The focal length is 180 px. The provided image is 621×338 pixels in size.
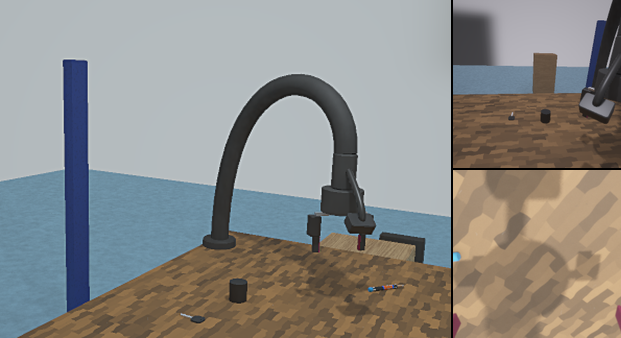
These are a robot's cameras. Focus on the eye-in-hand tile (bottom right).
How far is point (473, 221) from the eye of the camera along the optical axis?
190 mm

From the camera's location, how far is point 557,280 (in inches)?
8.91

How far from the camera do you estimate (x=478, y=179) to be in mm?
168

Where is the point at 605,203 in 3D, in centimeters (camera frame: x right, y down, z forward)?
(6.7, -4.9, 17.3)

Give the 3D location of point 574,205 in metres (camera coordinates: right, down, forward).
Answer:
(0.037, -0.047, 0.175)

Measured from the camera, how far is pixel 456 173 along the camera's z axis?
16.7 centimetres

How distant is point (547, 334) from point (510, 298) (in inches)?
3.59

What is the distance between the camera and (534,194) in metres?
0.172

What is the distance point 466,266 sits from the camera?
0.721ft

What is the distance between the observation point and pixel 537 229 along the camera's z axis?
191mm

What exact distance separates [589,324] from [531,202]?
0.200 meters

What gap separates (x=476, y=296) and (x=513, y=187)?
0.147m

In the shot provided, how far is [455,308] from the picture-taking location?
258 mm

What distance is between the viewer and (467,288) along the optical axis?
0.781 ft

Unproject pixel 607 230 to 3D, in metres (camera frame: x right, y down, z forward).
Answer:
(0.074, -0.025, 0.188)
